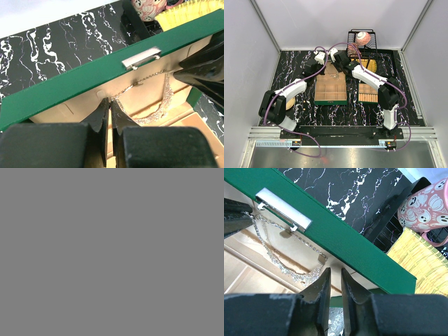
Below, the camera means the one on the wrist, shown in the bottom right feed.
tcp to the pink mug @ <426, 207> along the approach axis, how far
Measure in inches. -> 5.6
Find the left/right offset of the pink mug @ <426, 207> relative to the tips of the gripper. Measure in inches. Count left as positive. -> -6.5
